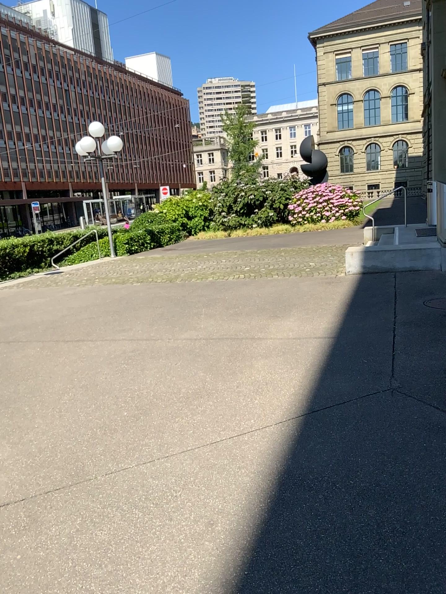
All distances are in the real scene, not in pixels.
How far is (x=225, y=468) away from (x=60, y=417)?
4.94 feet

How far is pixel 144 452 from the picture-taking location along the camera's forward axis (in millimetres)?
3078

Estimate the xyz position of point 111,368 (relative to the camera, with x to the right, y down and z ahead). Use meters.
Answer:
(-1.06, 0.76, 4.77)

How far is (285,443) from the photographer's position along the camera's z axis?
10.0 ft

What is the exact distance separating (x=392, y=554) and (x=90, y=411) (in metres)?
2.43

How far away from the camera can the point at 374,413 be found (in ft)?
10.9

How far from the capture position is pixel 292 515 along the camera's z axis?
2.38m

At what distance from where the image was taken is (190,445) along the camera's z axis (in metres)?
3.13

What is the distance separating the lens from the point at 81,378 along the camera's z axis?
4570 millimetres

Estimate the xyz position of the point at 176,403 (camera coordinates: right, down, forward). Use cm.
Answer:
(-35, 87, 380)

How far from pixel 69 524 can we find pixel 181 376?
202cm

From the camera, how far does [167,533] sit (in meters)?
2.34

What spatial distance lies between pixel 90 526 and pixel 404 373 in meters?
2.63

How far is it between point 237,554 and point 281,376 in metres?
2.11

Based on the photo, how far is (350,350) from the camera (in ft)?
15.2

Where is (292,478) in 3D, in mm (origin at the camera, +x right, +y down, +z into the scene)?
(382, 1016, 2682)

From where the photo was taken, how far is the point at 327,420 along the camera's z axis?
10.8 feet

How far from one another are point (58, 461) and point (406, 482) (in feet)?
6.63
